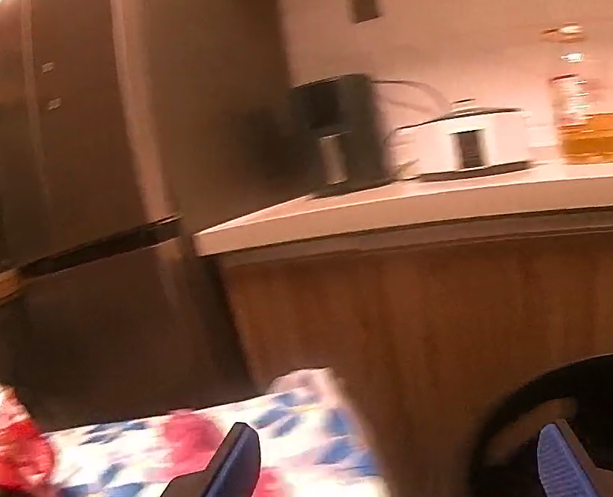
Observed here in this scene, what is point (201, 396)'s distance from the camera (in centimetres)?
92.9

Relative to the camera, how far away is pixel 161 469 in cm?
38.8

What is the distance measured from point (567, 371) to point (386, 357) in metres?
0.602

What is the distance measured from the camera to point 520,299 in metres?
0.705

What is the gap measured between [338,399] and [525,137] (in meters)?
0.782

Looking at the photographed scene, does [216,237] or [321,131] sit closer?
[216,237]

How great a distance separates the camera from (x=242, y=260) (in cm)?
94.6

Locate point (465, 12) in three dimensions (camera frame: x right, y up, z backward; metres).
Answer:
(0.404, 0.682, -1.117)

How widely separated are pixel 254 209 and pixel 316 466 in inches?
34.09

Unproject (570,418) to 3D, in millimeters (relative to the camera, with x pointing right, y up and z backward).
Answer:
(181, -116, -264)

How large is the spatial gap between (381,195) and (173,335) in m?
0.502

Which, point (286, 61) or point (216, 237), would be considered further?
point (286, 61)

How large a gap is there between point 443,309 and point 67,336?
977mm

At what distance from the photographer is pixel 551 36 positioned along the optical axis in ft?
2.859

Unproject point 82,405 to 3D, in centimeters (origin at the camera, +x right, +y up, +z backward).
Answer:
(-69.1, -43.4, -120.8)

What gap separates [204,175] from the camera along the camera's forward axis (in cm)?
100.7

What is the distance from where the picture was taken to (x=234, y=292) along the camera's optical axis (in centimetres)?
97.8

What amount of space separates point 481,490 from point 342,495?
12.2 centimetres

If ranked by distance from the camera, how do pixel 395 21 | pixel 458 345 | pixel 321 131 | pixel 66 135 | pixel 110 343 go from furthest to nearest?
1. pixel 395 21
2. pixel 321 131
3. pixel 110 343
4. pixel 66 135
5. pixel 458 345

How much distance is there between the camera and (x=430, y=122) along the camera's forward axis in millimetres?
950

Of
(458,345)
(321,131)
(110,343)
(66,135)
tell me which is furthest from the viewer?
(321,131)

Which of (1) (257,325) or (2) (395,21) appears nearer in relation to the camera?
(1) (257,325)

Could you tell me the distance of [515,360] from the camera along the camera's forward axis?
0.730m
